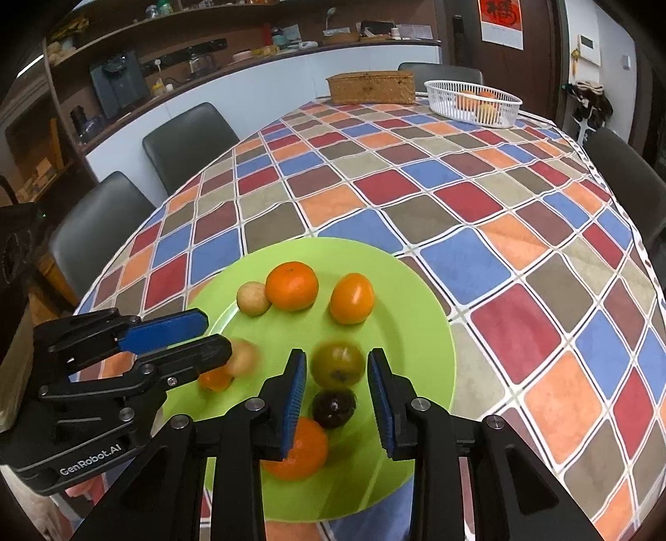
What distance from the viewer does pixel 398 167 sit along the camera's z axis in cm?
33.3

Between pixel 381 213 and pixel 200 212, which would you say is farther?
pixel 200 212

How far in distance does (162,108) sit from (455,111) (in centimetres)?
104.6

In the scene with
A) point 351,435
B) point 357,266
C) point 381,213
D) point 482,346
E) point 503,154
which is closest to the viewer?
point 351,435

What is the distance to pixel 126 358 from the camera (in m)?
0.207

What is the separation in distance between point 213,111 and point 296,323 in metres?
1.102

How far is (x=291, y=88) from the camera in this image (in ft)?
4.105

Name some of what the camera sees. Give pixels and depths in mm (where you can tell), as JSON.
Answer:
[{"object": "orange", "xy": [298, 451]}, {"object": "green-brown tomato", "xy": [338, 363], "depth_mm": 147}, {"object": "blurred tan fruit", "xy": [244, 356], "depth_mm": 161}, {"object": "dark fruit", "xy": [334, 408], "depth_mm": 133}]

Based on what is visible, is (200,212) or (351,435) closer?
(351,435)

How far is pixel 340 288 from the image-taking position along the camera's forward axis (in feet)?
0.587

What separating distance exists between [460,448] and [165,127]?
1.148m

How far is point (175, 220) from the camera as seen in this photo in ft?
1.193

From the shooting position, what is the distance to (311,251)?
8.89 inches

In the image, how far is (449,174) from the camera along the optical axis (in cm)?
30.8

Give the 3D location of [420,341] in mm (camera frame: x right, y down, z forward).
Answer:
(55, 36, 160)

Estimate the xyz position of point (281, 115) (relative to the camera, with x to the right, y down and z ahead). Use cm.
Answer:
(-33.4, -102.8, 126.6)

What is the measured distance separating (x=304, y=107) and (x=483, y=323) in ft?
2.829

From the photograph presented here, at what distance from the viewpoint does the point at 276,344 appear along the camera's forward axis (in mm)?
190
